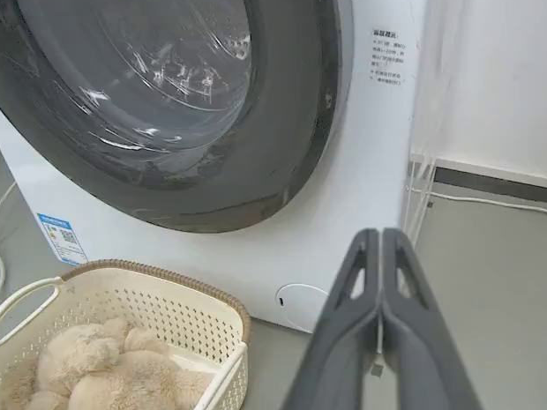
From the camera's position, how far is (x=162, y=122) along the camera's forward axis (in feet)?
1.95

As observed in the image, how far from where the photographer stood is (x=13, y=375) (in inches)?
23.51

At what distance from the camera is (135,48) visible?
566mm

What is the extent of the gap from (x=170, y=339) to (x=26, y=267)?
372mm

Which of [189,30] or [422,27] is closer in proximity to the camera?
[422,27]

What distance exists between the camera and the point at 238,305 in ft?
1.87

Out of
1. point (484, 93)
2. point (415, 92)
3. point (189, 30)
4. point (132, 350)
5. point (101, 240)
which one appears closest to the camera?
point (415, 92)

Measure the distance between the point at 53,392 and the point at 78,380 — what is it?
3.5 cm

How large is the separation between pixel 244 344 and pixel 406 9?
0.39m

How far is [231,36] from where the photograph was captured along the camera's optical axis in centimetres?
48.9

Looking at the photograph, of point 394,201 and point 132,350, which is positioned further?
point 132,350

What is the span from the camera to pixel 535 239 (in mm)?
816

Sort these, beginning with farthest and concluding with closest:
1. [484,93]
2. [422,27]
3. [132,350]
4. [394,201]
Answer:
[484,93]
[132,350]
[394,201]
[422,27]

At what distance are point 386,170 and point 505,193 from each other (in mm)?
643

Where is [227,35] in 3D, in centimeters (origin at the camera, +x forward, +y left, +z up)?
(49.2, 4.7, 18.3)

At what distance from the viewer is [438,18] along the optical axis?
1.307 ft

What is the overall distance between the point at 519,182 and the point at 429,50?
64.7cm

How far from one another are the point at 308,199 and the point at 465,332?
38.6 centimetres

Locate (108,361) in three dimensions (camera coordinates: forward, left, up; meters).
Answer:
(0.548, 0.187, -0.182)

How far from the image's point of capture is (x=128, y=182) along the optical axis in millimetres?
574

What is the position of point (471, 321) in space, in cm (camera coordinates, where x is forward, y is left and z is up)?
(68.5, -33.4, -19.9)

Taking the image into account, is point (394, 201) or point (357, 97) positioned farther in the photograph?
point (394, 201)

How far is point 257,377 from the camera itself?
0.65m
